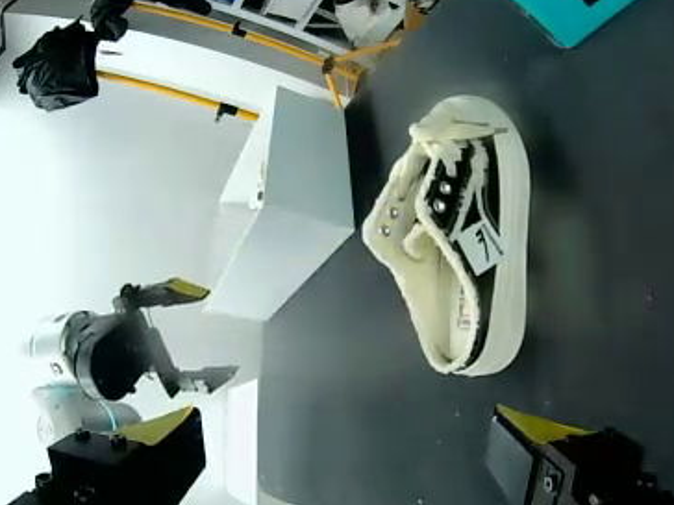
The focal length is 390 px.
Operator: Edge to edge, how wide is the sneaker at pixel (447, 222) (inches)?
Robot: Approximately 5.3 in.
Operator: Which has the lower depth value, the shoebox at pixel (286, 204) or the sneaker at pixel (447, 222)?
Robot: The sneaker is nearer the lens.
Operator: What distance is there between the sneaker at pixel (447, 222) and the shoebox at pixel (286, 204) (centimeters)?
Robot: approx 29.8 cm
